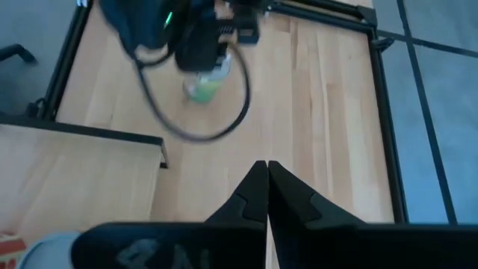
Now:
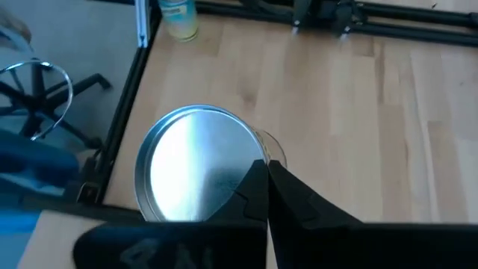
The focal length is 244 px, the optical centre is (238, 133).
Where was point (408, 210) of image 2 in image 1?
[311, 147]
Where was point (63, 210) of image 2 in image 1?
[20, 126]
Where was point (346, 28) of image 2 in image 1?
[269, 7]
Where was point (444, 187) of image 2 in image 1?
[335, 130]
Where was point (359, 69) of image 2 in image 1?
[278, 41]
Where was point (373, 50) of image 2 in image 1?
[289, 27]
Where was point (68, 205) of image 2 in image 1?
[25, 121]
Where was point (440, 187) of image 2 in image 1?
[332, 130]
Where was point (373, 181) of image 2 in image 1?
[286, 127]
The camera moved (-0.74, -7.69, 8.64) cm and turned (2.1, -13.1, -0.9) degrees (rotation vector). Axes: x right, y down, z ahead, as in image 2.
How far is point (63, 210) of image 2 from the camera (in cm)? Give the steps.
In image 1: (20, 126)
Lens distortion: small
Without the rotation = (20, 126) rotated by (-2.1, 13.1, 0.9) degrees = (105, 133)
Parallax in y = 133 - 210 = -77 px
Pixels from centre = 133 - 133 = 0 px
Depth = (focal length * move down - pixels from centre * move ahead) / parallax = (244 * (-7.69) - 0 * 8.64) / (-77) = (-1876.36 - 0) / (-77) = -1876.36 / (-77) = 24.4 cm
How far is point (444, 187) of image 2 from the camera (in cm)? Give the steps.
In image 1: (335, 130)
Lens distortion: small
Without the rotation = (335, 130) rotated by (-2.1, 13.1, 0.9) degrees = (407, 141)
Parallax in y = 141 - 187 = -46 px
Pixels from centre = 141 - 133 = 8 px
Depth = (focal length * move down - pixels from centre * move ahead) / parallax = (244 * (-7.69) - 8 * 8.64) / (-46) = (-1876.36 - 69.12) / (-46) = -1945.48 / (-46) = 42.3 cm
